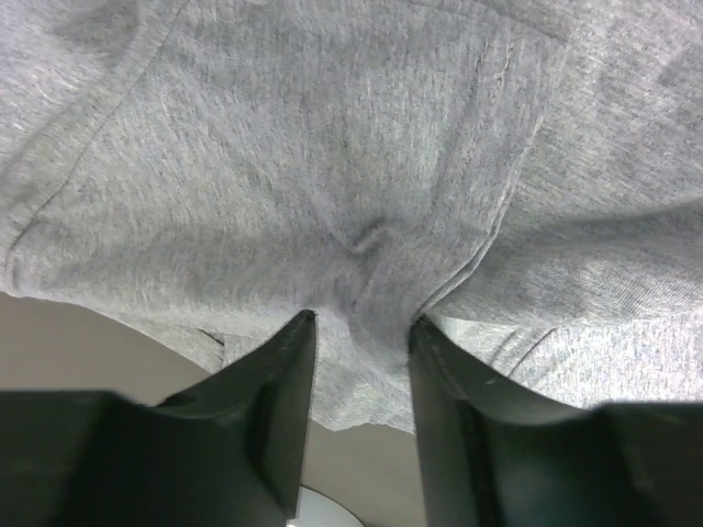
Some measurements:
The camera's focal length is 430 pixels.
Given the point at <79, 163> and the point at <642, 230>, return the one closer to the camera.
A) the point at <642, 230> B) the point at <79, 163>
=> A) the point at <642, 230>
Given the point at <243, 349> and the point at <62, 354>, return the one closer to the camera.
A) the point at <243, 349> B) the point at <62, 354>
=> A) the point at <243, 349>
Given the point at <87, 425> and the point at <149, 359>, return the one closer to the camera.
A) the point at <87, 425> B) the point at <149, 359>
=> A) the point at <87, 425>
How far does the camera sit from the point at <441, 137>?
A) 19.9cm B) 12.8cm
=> B) 12.8cm
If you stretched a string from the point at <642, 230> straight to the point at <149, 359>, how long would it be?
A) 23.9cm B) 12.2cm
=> A) 23.9cm
